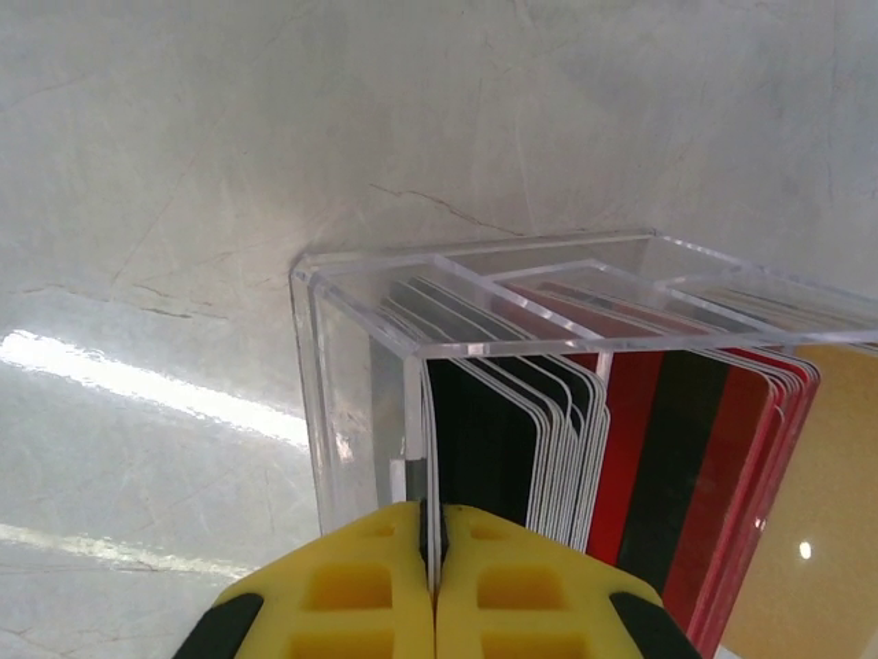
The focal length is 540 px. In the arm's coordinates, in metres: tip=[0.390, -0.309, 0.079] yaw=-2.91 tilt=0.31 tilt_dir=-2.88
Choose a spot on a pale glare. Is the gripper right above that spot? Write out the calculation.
Pale glare: pixel (29, 350)
Going straight down, the gripper lands at: (367, 377)
Error right in the picture ≈ -0.074 m
Error up in the picture ≈ 0.017 m
Picture right, in the arm's axes = (cos(yaw), sin(yaw)) = (cos(-2.91), sin(-2.91)) = (-0.973, -0.230)
Picture up, in the arm's axes = (-sin(yaw), cos(yaw)) = (0.230, -0.973)
Move = error right · picture right + error up · picture up = -0.074 · (-0.973, -0.230) + 0.017 · (0.230, -0.973) = (0.076, 0.000) m
Target = tip + move = (0.390, -0.309) + (0.076, 0.000) = (0.466, -0.309) m
Length of the move = √(0.076² + 0.000²) = 0.076 m
Lined up (within 0.02 m)? 0.076 ≥ 0.02, so no
